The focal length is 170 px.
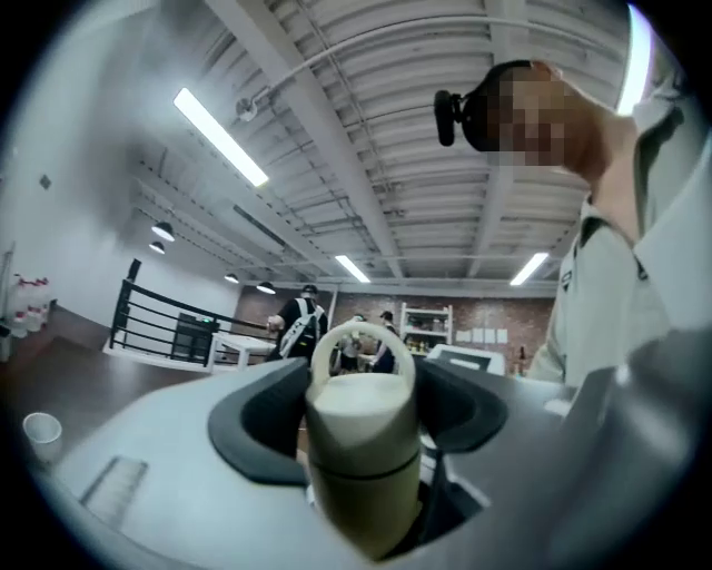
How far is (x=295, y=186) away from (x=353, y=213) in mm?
947

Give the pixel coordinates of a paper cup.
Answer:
[42,431]

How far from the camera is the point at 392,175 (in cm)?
176.5

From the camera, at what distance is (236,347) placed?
158.6 centimetres

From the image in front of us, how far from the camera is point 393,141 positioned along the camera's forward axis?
4.539ft

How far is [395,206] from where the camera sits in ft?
7.288

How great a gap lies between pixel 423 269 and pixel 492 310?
1804 mm

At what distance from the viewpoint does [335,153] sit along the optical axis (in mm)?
1292

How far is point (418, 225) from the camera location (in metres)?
2.483

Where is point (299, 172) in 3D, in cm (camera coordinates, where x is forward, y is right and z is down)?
(188.8, -73.5, -136.7)

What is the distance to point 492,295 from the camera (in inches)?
123.39

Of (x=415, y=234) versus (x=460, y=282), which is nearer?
(x=415, y=234)

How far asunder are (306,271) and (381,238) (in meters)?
2.857

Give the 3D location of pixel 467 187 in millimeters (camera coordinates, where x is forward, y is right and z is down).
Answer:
(1652, 1333, -1086)

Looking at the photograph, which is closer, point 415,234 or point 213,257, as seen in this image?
point 415,234

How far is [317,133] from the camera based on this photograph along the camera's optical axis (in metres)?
1.114

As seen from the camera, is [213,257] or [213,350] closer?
[213,350]

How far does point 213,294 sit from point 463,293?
7267mm
